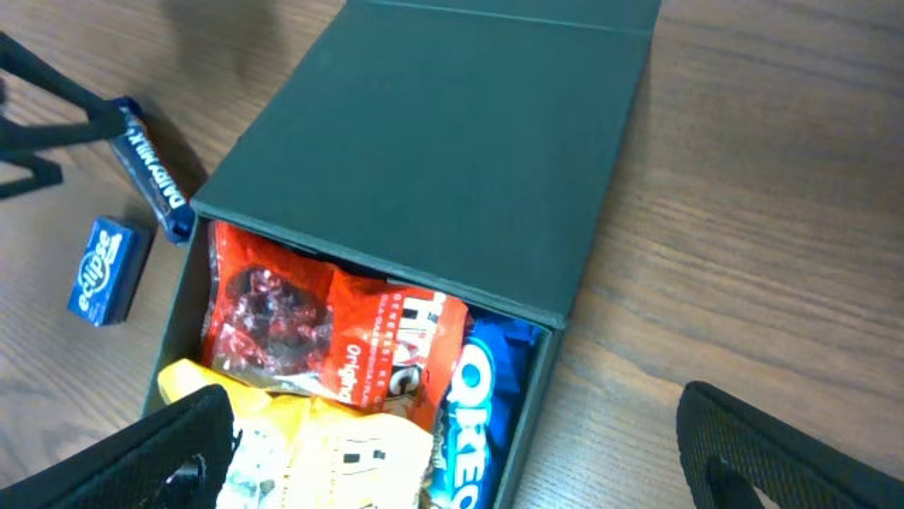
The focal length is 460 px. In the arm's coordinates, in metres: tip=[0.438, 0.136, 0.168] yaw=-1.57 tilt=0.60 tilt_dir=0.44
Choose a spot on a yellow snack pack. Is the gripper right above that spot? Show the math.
Yellow snack pack: pixel (325, 457)
Spot straight below the gripper: (529, 351)
Error right in the picture ≈ -0.092 m
Error up in the picture ≈ -0.050 m
Picture right, in the arm's axes = (cos(yaw), sin(yaw)) = (cos(-1.57), sin(-1.57)) = (0.001, -1.000)
Picture up, in the arm's axes = (-sin(yaw), cos(yaw)) = (1.000, 0.001)
Move = error right · picture right + error up · picture up = -0.092 · (0.001, -1.000) + (-0.050) · (1.000, 0.001) = (-0.050, 0.092) m
New position = tip + move = (0.438, 0.136) + (-0.050, 0.092) = (0.388, 0.228) m
Length of the move = √((-0.050)² + 0.092²) = 0.105 m
Lined up (within 0.02 m)? 0.105 ≥ 0.02, so no
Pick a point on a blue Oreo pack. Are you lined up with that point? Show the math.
Blue Oreo pack: pixel (482, 403)
Spot straight below the gripper: (529, 351)
Error right in the picture ≈ -0.022 m
Error up in the picture ≈ -0.026 m
Picture right, in the arm's axes = (cos(yaw), sin(yaw)) = (cos(-1.57), sin(-1.57)) = (0.001, -1.000)
Picture up, in the arm's axes = (-sin(yaw), cos(yaw)) = (1.000, 0.001)
Move = error right · picture right + error up · picture up = -0.022 · (0.001, -1.000) + (-0.026) · (1.000, 0.001) = (-0.026, 0.022) m
New position = tip + move = (0.438, 0.136) + (-0.026, 0.022) = (0.412, 0.158) m
Length of the move = √((-0.026)² + 0.022²) = 0.034 m
Lined up (within 0.02 m)? 0.034 ≥ 0.02, so no
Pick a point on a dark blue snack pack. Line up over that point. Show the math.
Dark blue snack pack: pixel (115, 256)
Spot straight below the gripper: (529, 351)
Error right in the picture ≈ -0.304 m
Error up in the picture ≈ 0.056 m
Picture right, in the arm's axes = (cos(yaw), sin(yaw)) = (cos(-1.57), sin(-1.57)) = (0.001, -1.000)
Picture up, in the arm's axes = (-sin(yaw), cos(yaw)) = (1.000, 0.001)
Move = error right · picture right + error up · picture up = -0.304 · (0.001, -1.000) + 0.056 · (1.000, 0.001) = (0.056, 0.304) m
New position = tip + move = (0.438, 0.136) + (0.056, 0.304) = (0.494, 0.440) m
Length of the move = √(0.056² + 0.304²) = 0.309 m
Already lined up (within 0.02 m)? 0.309 ≥ 0.02, so no
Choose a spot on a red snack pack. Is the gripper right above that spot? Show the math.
Red snack pack: pixel (328, 332)
Spot straight below the gripper: (529, 351)
Error right in the picture ≈ -0.102 m
Error up in the picture ≈ 0.008 m
Picture right, in the arm's axes = (cos(yaw), sin(yaw)) = (cos(-1.57), sin(-1.57)) = (0.001, -1.000)
Picture up, in the arm's axes = (-sin(yaw), cos(yaw)) = (1.000, 0.001)
Move = error right · picture right + error up · picture up = -0.102 · (0.001, -1.000) + 0.008 · (1.000, 0.001) = (0.008, 0.102) m
New position = tip + move = (0.438, 0.136) + (0.008, 0.102) = (0.446, 0.238) m
Length of the move = √(0.008² + 0.102²) = 0.102 m
Lined up (within 0.02 m)? 0.102 ≥ 0.02, so no
